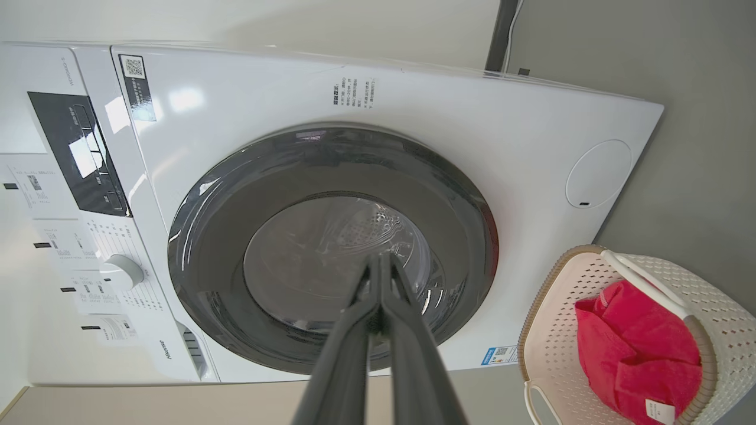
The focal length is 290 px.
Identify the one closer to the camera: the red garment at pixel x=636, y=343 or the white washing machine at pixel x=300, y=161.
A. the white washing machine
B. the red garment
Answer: A
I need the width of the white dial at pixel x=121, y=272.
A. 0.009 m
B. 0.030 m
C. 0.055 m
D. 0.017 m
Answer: C
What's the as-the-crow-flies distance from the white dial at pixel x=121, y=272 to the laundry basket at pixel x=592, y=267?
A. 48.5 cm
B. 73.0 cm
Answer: B
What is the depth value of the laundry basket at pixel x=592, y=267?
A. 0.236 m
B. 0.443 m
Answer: B
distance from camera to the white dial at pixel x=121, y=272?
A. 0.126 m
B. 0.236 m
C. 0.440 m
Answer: C
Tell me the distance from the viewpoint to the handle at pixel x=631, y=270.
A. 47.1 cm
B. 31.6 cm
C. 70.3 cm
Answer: B
